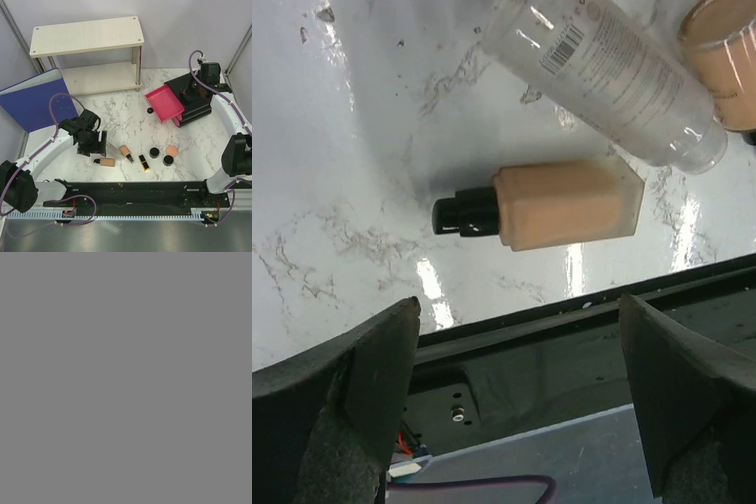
Q: distance between the flat-lying peach tube seen at <564, 203> and the spot at pixel <668, 203>? Report lengths in m.
=> 0.086
Q: distance between the spot at pixel <253, 118> and the spot at pixel <691, 107>? Report lengths in m.
=> 0.180
Q: distance between the spot at pixel <590, 397> and the spot at pixel <522, 315>? Report lengths in m.
=> 0.124
Q: distance between the spot at pixel <677, 464> and the spot at pixel <654, 104>? Report lengths in m.
=> 0.125
